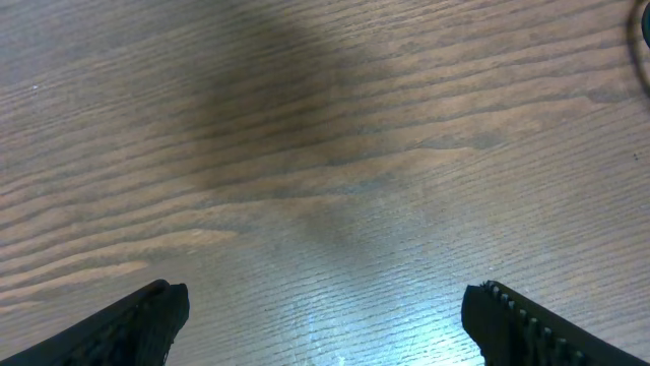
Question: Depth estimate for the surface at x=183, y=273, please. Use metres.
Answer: Close to 0.212 m.

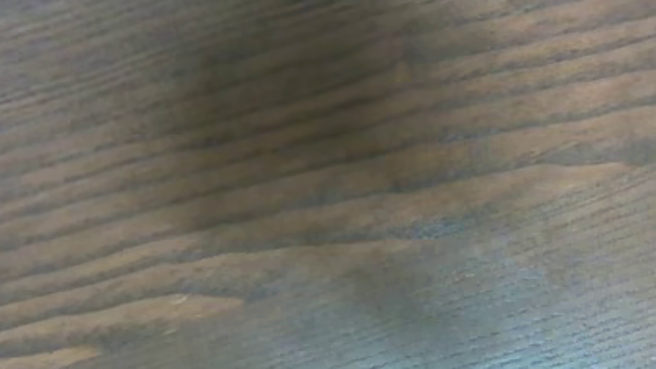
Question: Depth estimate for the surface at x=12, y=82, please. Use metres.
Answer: Close to 0.237 m.

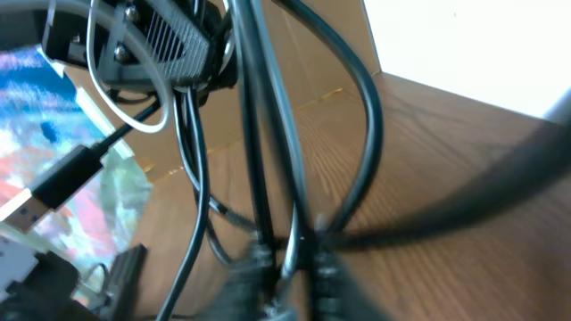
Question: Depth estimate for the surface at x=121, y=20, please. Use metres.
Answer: Close to 0.146 m.

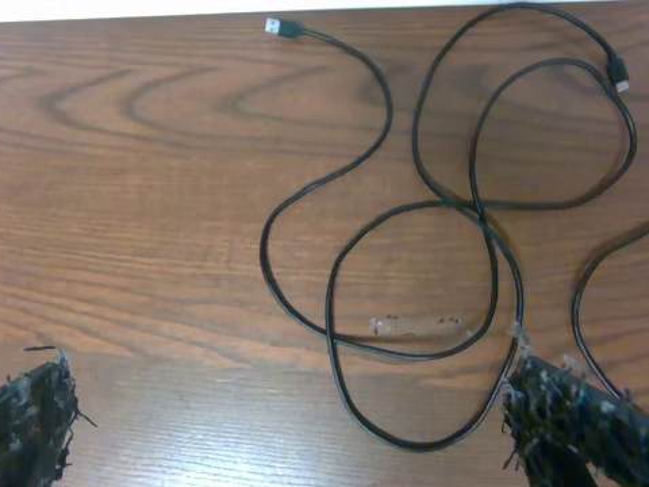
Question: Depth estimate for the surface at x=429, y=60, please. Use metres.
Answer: Close to 0.423 m.

